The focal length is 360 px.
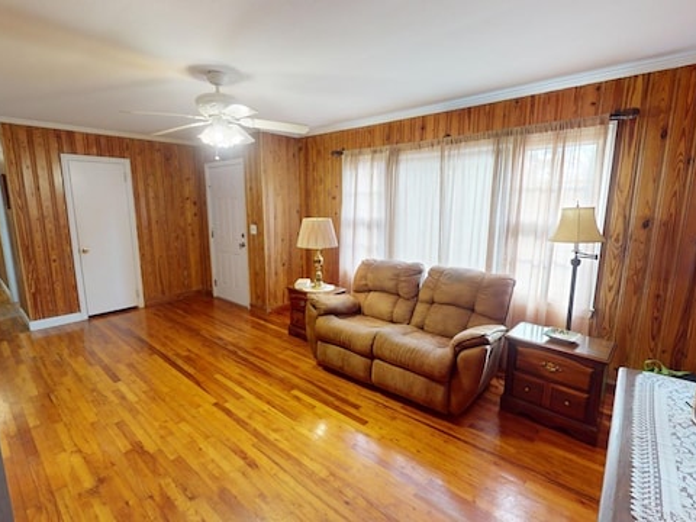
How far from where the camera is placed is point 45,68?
7.40 ft

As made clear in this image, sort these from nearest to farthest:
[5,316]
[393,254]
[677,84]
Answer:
[677,84] → [393,254] → [5,316]

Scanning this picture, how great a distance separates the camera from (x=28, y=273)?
3894mm

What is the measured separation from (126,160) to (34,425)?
3.30 metres

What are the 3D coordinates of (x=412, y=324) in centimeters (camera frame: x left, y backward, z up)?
(-54, -304, -54)

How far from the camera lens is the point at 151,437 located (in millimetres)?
2188

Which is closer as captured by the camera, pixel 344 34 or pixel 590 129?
pixel 344 34

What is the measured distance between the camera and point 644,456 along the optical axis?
1077 millimetres

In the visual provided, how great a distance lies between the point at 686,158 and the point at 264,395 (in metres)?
3.22

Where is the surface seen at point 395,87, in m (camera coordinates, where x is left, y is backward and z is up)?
(-0.36, -2.77, 1.34)

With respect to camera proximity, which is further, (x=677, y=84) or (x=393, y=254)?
(x=393, y=254)

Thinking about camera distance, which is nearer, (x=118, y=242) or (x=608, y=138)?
(x=608, y=138)

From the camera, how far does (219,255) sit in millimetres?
5184

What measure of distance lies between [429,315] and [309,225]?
4.72ft

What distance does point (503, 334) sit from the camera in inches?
99.2

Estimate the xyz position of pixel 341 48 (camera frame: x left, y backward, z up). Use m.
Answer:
(0.04, -2.04, 1.21)

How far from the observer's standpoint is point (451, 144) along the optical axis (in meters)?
3.19

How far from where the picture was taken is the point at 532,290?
2.85 meters

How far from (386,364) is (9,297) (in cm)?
598

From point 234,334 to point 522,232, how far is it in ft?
9.77

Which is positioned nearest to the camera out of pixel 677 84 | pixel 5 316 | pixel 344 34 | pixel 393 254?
pixel 344 34

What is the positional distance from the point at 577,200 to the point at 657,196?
17.1 inches

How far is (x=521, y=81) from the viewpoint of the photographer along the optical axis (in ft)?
8.68
